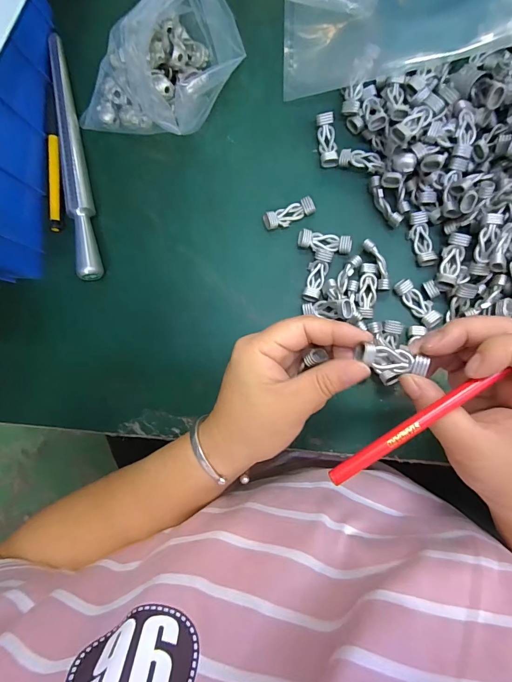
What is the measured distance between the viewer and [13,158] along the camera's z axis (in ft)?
0.977

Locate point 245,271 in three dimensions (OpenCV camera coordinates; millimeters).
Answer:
(-9, -63, 322)

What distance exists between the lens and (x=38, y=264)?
13.03 inches

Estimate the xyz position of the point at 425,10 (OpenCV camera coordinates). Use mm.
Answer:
(148, -289, 312)

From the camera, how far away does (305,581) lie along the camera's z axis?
0.203 m

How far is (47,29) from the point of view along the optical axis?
1.102 ft

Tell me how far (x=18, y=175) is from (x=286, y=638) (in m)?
0.383

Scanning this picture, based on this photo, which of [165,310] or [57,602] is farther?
[165,310]

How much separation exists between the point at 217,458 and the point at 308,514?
76mm

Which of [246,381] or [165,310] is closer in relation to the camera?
[246,381]

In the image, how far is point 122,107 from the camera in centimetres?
32.8

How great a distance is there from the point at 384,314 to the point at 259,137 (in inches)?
7.86

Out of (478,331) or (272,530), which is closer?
(478,331)

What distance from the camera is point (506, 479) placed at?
0.205 m

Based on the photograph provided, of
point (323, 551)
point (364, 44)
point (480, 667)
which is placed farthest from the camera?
point (364, 44)

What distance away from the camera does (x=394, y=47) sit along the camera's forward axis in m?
0.309

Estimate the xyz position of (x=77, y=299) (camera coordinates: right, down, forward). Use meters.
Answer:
(-0.171, -0.039, 0.341)

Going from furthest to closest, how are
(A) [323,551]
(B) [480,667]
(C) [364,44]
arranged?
(C) [364,44]
(A) [323,551]
(B) [480,667]

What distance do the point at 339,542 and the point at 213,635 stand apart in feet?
0.326

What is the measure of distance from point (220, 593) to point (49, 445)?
1195 mm

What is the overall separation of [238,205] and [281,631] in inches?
12.20

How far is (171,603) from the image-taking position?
16.9cm

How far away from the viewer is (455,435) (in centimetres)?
20.8
